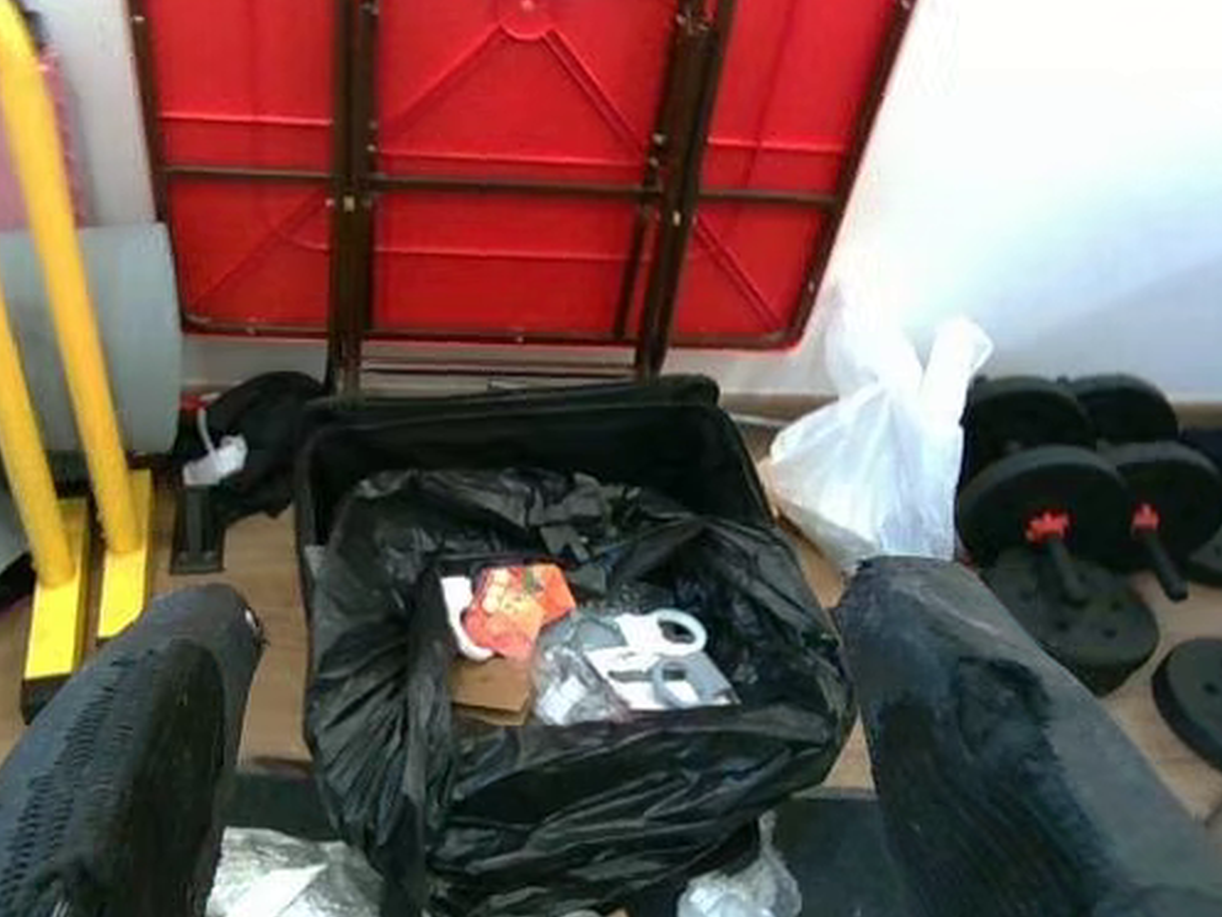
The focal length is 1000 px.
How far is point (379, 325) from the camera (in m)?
1.25
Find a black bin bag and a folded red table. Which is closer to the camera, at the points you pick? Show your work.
Black bin bag: pixel (559, 674), depth ≈ 94.3 cm
Folded red table: pixel (522, 94), depth ≈ 109.6 cm
Comparison: 94.3 < 109.6
Closer: black bin bag
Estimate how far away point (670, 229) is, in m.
1.15
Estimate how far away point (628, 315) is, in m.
1.27
